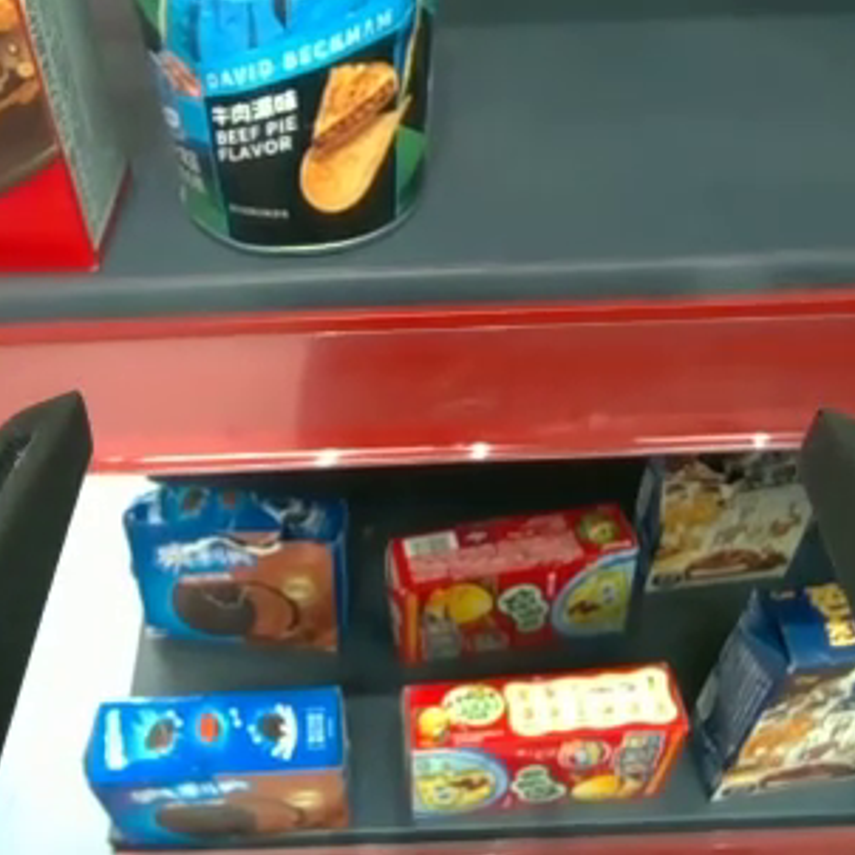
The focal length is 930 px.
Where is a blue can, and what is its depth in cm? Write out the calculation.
Pixel: (295, 108)
Endpoints: (165, 110), (426, 110)
Size in pixels = 426 - 165 = 261 px
Physical size ~ 6.3 cm
Depth = focal length * physical size / size in pixels = 930 * 6.3 / 261 = 22.4 cm
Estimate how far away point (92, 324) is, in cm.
23.0
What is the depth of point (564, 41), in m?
0.31
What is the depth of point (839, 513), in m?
0.12
